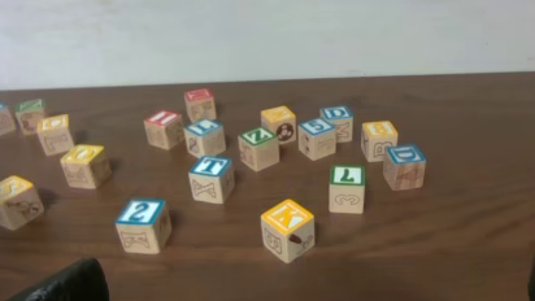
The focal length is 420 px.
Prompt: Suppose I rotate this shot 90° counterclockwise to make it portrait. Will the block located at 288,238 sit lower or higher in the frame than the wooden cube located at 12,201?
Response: higher

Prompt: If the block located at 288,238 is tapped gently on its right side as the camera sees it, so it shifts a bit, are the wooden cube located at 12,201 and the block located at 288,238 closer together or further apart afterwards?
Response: closer together

